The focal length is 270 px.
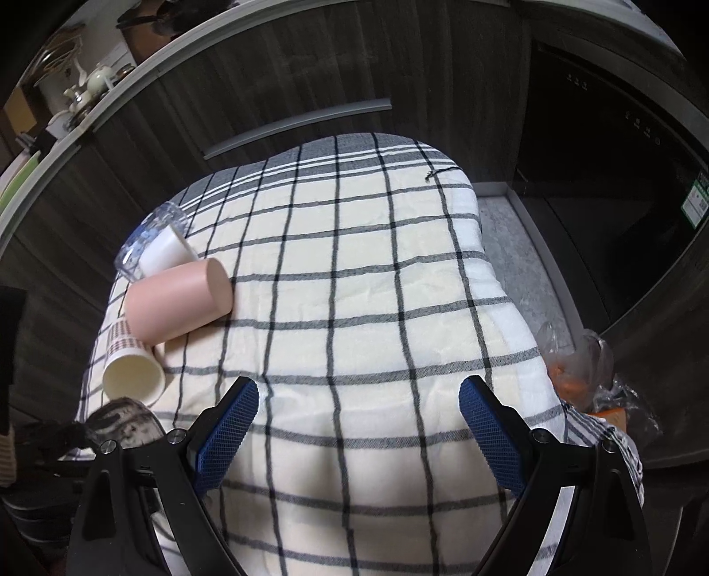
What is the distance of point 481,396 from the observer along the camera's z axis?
89 millimetres

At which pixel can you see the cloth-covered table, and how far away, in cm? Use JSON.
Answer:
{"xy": [377, 275], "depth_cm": 24.7}

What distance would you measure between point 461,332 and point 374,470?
0.408 feet

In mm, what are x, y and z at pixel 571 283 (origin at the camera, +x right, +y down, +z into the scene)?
(566, -55, 559)

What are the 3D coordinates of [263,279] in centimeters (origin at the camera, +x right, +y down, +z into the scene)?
(-9.9, -2.6, 27.2)

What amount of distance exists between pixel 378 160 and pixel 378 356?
0.896 ft

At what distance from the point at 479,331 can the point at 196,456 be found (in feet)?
0.67

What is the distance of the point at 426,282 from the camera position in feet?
0.77

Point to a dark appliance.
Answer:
(612, 177)

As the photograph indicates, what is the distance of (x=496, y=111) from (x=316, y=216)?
0.71 m

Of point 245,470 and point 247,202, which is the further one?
point 247,202

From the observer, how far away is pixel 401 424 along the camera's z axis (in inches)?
7.10

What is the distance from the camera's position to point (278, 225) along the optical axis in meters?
0.31

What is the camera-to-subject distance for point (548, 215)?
615mm

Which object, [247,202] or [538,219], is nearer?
[247,202]

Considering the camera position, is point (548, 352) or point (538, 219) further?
point (538, 219)

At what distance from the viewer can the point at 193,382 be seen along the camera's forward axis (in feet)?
0.74

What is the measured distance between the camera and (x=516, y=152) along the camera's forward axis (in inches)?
26.96

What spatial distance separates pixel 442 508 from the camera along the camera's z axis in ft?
0.47
